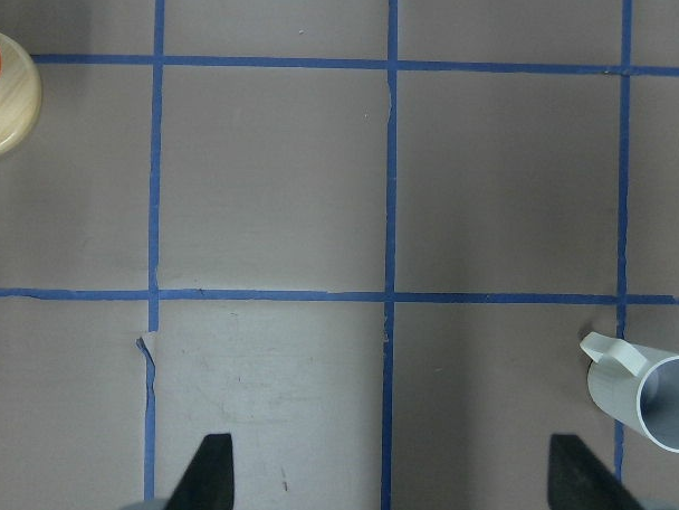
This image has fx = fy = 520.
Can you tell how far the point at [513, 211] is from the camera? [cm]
52.9 centimetres
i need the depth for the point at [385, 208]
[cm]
53.0 centimetres
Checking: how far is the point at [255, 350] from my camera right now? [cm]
53.2 centimetres
